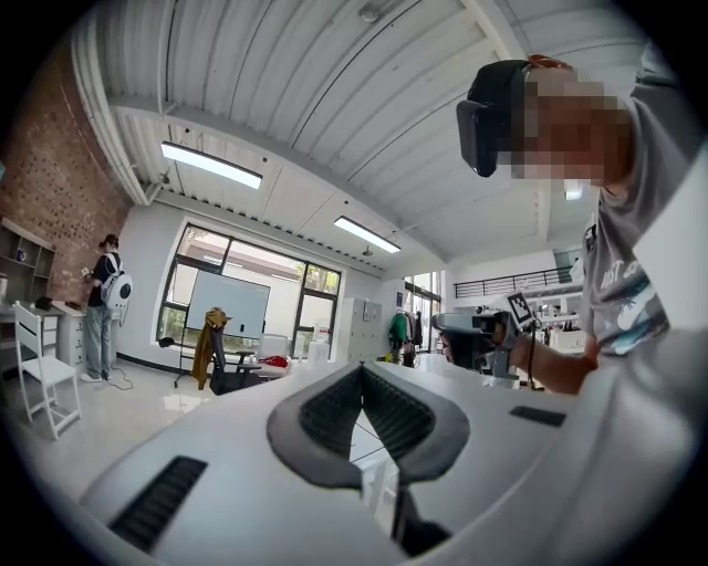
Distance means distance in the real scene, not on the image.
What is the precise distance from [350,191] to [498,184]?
1.757m

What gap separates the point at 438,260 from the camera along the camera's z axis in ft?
10.286

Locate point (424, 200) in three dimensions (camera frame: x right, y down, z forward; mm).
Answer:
(881, -1071, 1973)

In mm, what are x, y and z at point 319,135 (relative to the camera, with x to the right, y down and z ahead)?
(-352, -1375, 1242)

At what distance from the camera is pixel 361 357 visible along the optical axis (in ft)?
11.285

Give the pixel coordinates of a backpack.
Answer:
(106, 301)

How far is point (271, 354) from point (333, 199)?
2.449 meters

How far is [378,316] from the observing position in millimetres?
3905

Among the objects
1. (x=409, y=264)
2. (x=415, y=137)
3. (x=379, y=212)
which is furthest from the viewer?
(x=409, y=264)

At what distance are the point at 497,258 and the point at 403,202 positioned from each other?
212.9cm

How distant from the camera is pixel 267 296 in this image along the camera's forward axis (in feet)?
8.326

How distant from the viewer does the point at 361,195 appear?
6.221 feet

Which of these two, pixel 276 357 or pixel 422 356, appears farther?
pixel 422 356

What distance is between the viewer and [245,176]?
52.04 inches

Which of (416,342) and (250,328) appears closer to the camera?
(250,328)

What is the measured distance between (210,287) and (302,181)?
2.009m

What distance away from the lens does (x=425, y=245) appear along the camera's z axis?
107.18 inches

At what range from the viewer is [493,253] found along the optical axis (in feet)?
8.522
